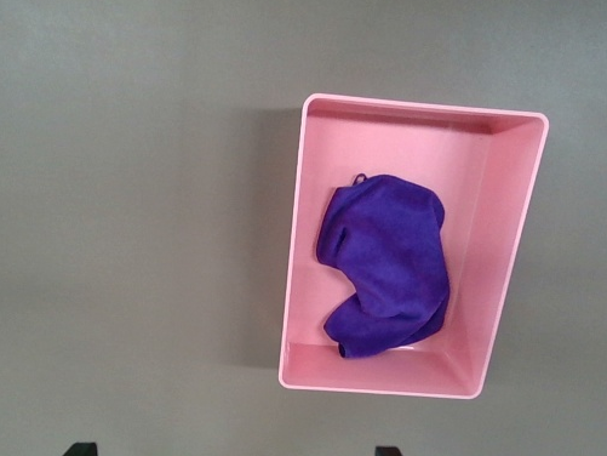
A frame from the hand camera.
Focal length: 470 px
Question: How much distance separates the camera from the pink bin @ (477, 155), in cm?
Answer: Roughly 56.3 centimetres.

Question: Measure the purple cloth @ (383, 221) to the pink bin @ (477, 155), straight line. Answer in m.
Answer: Roughly 0.138 metres.

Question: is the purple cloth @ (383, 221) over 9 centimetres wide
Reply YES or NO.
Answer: YES.

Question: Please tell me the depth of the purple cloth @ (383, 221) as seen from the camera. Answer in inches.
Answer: Roughly 22.3 inches.

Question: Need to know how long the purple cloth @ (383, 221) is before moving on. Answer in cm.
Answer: Roughly 22.4 centimetres.

